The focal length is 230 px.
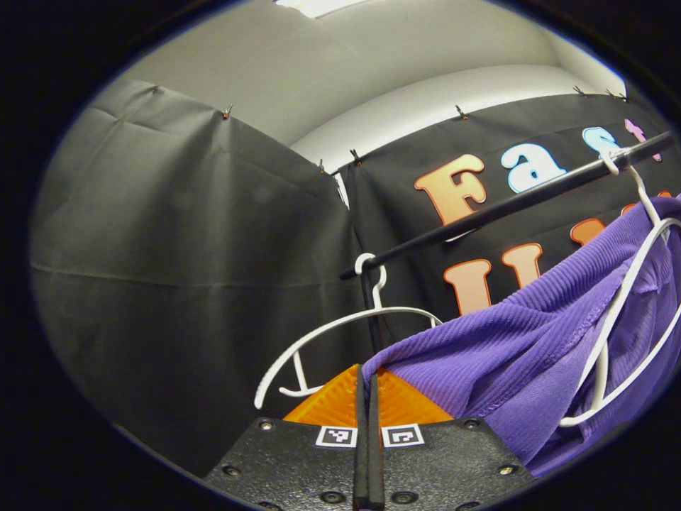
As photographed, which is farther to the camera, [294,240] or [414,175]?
[414,175]

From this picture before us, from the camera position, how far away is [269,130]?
1.805m

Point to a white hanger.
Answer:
[638,312]

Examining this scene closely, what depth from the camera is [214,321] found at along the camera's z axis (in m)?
0.339

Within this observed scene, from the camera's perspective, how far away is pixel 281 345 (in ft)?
1.391

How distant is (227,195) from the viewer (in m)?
0.466

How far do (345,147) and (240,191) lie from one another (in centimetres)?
146.7

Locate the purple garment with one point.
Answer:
[517,341]

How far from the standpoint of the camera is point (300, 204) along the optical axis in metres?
0.688

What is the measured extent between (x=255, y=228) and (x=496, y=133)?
0.889 m

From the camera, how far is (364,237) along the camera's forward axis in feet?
2.844

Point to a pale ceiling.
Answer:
[354,57]

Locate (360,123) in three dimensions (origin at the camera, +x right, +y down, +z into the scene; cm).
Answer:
(13.3, -130.0, 166.3)

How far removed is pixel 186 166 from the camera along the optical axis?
1.266 feet

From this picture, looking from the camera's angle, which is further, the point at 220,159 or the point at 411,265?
the point at 411,265

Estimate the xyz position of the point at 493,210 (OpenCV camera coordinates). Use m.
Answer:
(0.139, -0.048, 0.171)

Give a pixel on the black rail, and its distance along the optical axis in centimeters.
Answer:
[517,202], 15.1 centimeters

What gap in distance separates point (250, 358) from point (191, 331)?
125 millimetres

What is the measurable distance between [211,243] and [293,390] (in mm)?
372

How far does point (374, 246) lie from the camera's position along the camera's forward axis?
33.18 inches

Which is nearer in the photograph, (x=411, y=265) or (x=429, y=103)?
(x=411, y=265)

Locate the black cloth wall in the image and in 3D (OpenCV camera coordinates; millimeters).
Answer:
(184, 270), at (-277, 27, 329)
